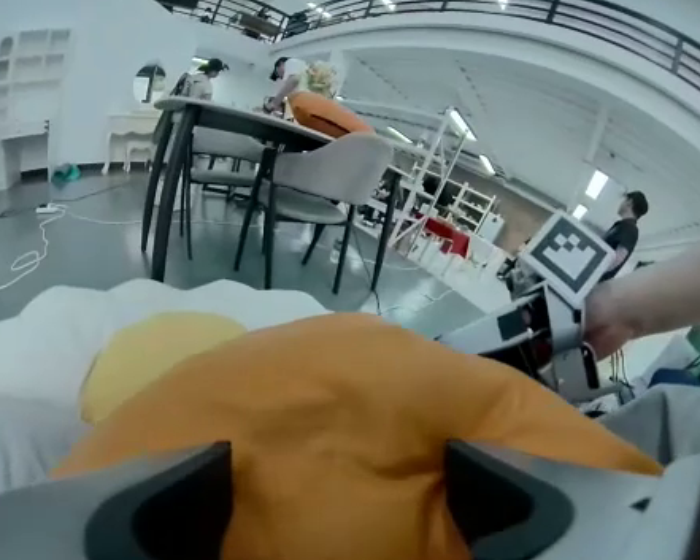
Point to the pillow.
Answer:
[351,416]

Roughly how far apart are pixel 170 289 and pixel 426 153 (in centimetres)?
273.5

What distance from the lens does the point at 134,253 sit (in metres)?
1.046

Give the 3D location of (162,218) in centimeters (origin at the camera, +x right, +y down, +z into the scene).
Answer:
(-56.5, -21.2, 63.3)

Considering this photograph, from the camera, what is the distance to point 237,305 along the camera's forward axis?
653 millimetres

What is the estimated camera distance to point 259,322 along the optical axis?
614 mm

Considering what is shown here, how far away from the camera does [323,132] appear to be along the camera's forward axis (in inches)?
31.72

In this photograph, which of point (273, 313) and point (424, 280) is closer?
point (273, 313)

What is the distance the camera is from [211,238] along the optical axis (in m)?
1.466

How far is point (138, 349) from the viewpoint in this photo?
392 millimetres

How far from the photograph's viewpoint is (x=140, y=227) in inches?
51.23

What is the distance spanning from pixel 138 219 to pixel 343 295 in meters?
1.547

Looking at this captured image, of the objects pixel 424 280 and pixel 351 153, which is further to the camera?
pixel 424 280

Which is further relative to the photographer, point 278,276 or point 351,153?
point 278,276

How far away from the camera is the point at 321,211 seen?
43.66 inches

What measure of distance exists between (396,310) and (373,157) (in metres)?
0.907

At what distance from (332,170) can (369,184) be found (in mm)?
181

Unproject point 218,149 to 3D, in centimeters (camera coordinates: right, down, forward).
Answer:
(-75.5, -78.9, 126.9)
